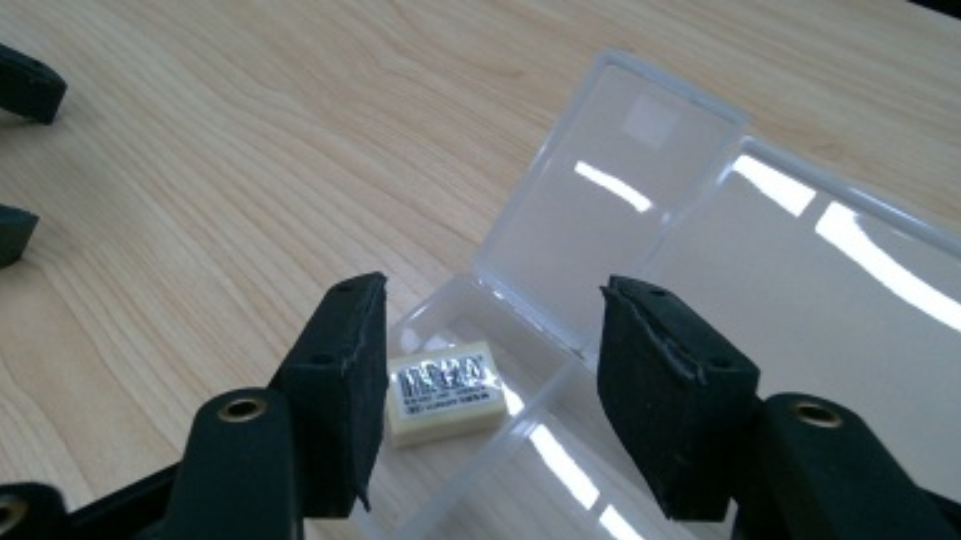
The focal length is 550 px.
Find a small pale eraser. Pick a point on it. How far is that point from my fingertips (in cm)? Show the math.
Where the fingertips would meet: pixel (493, 332), depth ≈ 11.2 cm
Small pale eraser: pixel (445, 403), depth ≈ 15.6 cm
Ahead = object depth − fingertip depth = 15.6 − 11.2 = 4.4 cm
Right of the fingertips ≈ -1.0 cm
Down from the fingertips ≈ 2.3 cm
Straight-line distance = √(ahead² + right² + down²) = √(4.4² + (-1.0)² + 2.3²) = 5.1 cm
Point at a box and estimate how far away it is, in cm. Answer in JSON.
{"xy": [515, 518], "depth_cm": 14.2}
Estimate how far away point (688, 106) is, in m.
0.135
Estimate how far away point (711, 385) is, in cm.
7.0
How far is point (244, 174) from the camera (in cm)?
21.6
